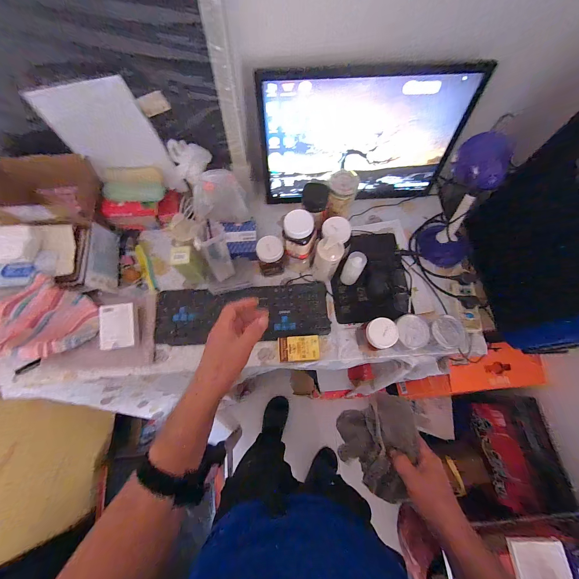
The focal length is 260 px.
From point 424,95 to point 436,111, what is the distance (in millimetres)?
50

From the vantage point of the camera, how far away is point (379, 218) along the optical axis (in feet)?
2.638

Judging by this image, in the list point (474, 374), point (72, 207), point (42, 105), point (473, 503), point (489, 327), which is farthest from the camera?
point (473, 503)

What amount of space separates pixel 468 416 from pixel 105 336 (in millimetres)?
1343

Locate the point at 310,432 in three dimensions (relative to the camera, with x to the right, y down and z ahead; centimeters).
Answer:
(10.7, 74.2, 136.3)

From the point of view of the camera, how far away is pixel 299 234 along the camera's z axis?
582 mm

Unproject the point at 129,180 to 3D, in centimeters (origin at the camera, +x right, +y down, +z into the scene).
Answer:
(-43.2, -29.5, 71.0)

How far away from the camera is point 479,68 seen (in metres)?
0.553

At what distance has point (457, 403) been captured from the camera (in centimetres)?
113.7

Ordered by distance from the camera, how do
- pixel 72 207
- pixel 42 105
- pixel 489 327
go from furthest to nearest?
pixel 489 327 > pixel 72 207 > pixel 42 105

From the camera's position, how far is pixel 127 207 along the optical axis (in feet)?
2.390

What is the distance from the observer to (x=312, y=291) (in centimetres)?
71.1

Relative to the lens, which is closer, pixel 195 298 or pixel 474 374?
pixel 195 298

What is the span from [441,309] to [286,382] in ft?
3.200

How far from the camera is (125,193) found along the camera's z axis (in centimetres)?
71.9

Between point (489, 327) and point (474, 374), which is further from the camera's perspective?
point (474, 374)

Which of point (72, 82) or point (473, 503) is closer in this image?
point (72, 82)

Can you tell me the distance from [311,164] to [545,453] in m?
1.216

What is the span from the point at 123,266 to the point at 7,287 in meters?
0.237

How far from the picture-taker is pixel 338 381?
45.87 inches

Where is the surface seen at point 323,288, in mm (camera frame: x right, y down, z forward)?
(92, -2, 717)

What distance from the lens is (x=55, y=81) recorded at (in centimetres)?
57.4

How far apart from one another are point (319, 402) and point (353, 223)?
102.6 cm
